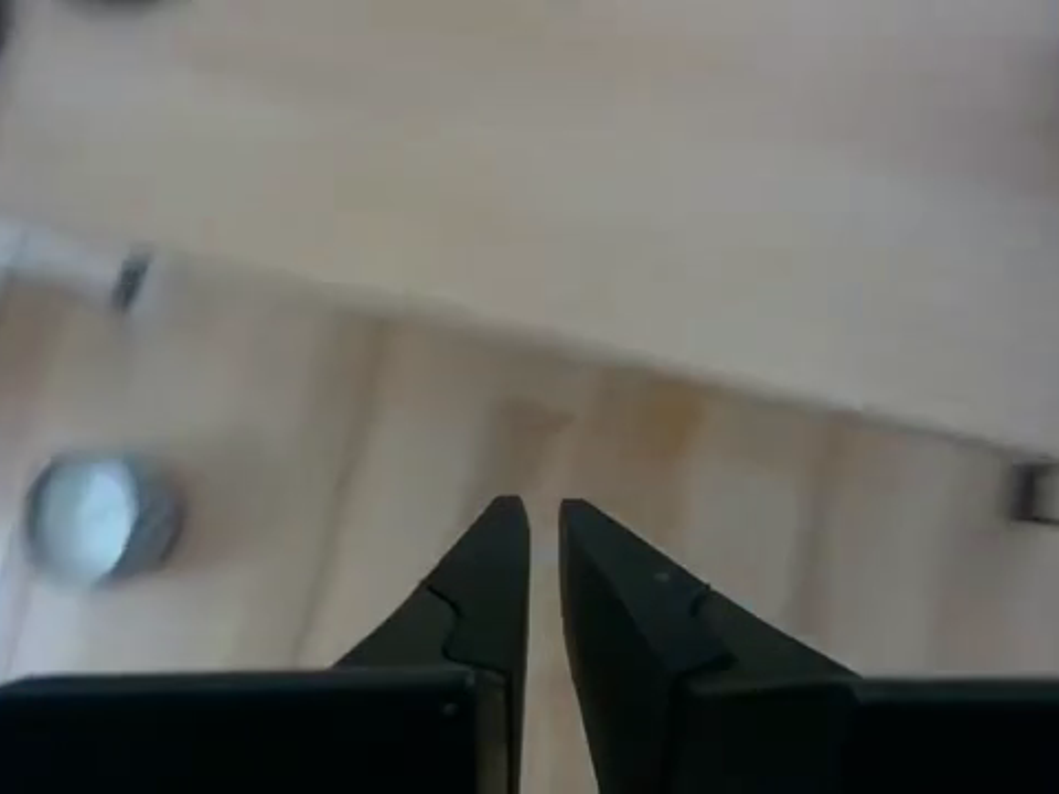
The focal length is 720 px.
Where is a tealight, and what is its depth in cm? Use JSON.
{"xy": [100, 514], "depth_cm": 36.8}
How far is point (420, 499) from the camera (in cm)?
35.9
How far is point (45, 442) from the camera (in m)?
0.398
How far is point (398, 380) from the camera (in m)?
0.374
